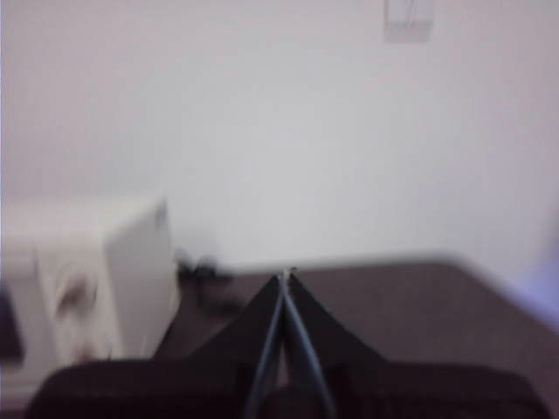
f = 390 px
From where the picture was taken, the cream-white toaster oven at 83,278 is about 361 mm away.
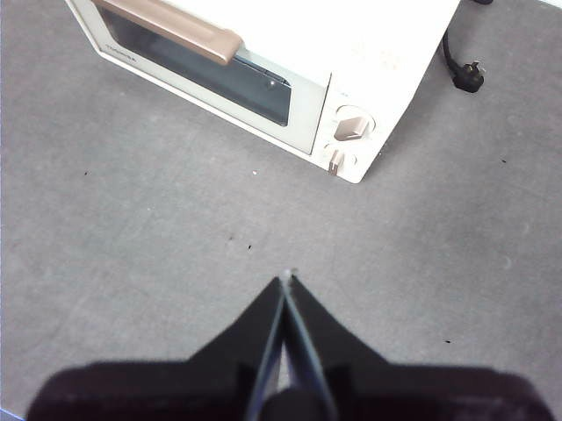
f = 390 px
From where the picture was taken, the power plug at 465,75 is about 541 mm away.
